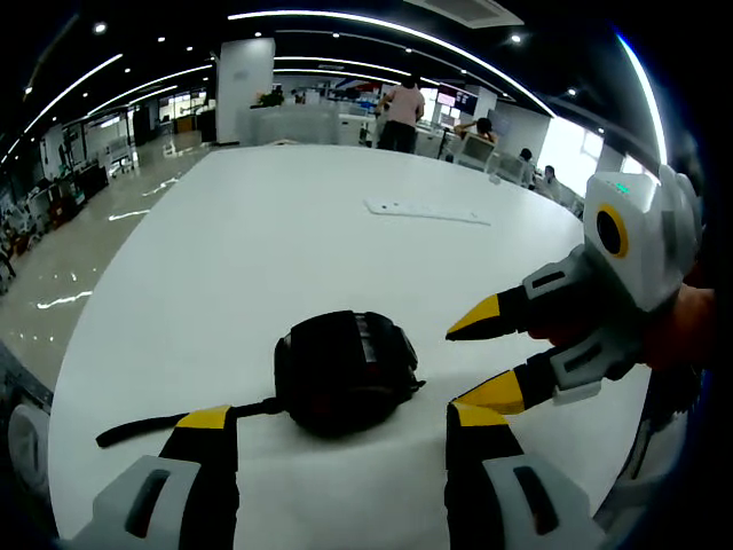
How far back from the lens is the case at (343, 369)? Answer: It's 4.5 inches away.
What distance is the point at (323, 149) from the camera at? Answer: The point at (323, 149) sits about 29.8 inches away.
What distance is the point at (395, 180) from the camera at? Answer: Looks like 23.0 inches.
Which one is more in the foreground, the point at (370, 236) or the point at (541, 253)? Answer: It looks like the point at (370, 236) is nearer.
